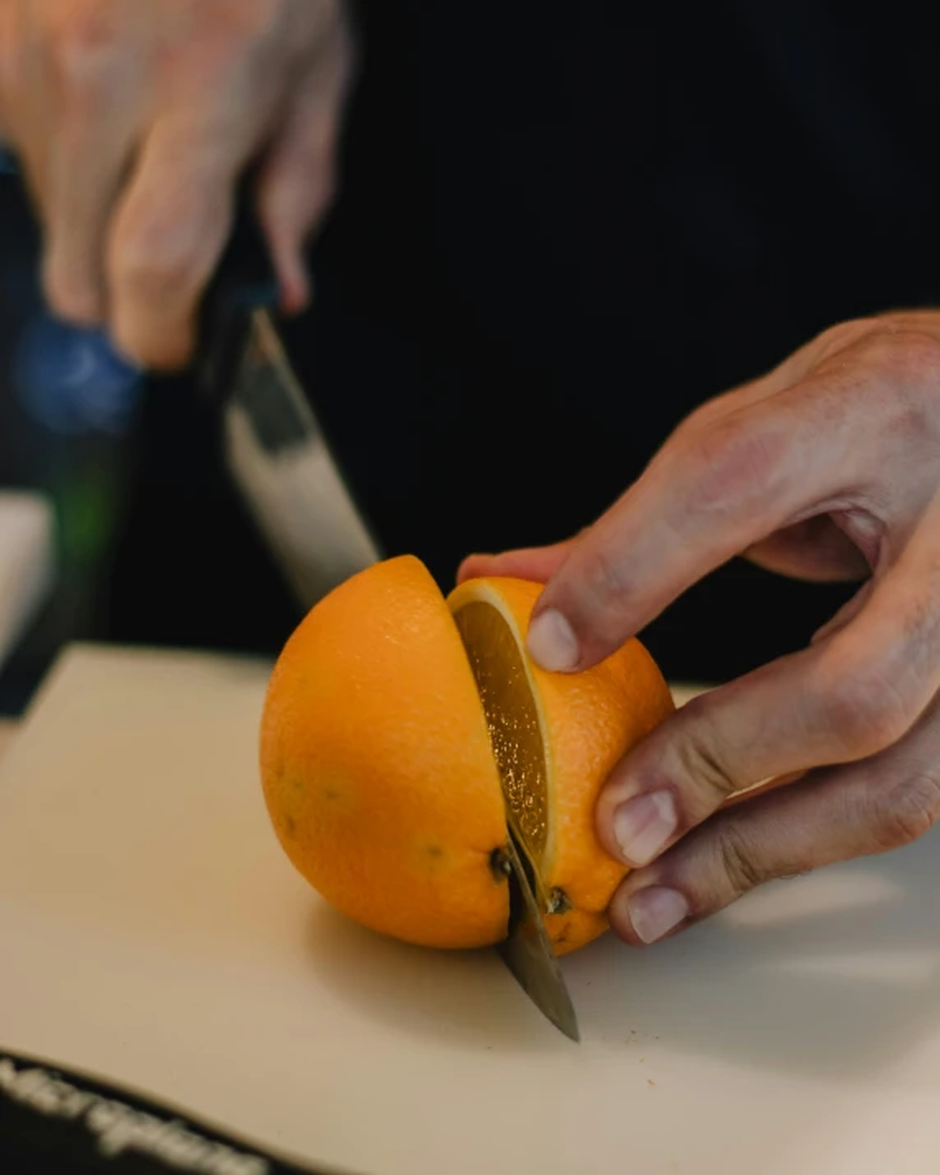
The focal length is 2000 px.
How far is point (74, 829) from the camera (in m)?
0.387
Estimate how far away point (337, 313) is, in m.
0.537
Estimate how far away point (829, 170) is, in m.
0.461
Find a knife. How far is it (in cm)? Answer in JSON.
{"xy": [327, 529], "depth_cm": 42.9}
